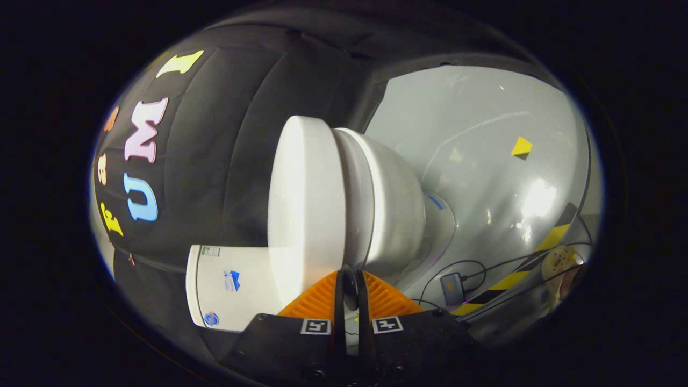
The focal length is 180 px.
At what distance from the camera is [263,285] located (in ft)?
1.211

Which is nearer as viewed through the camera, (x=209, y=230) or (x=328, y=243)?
(x=328, y=243)

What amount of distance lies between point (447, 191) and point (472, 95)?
326 millimetres

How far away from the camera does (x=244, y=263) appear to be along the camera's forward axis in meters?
0.404

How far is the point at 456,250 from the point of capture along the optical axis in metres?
0.329

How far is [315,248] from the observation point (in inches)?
5.17

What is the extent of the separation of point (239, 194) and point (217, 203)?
0.139 metres

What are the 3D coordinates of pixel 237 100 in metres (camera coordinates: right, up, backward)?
(-0.430, 0.443, -0.469)

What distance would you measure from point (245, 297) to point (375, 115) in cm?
87.4

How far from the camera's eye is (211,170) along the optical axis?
1.917 ft

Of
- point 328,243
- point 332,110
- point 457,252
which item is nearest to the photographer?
point 328,243

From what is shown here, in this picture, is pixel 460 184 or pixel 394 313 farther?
pixel 460 184

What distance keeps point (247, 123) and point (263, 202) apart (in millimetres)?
446

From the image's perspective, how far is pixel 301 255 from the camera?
13.1 centimetres

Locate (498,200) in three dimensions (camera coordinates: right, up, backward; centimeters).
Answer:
(30.6, 0.1, -26.5)

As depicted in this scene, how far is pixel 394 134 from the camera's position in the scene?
569 mm

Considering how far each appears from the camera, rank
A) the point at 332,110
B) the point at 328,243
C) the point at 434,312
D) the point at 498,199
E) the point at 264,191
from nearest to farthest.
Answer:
the point at 434,312
the point at 328,243
the point at 498,199
the point at 332,110
the point at 264,191

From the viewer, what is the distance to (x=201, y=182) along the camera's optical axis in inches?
23.05

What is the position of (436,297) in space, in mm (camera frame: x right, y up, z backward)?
(212, -269, -327)

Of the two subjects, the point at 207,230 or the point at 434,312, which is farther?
the point at 207,230

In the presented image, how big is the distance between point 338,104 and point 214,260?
32.65 inches

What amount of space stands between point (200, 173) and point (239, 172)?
202 mm

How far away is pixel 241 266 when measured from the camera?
1.290 ft
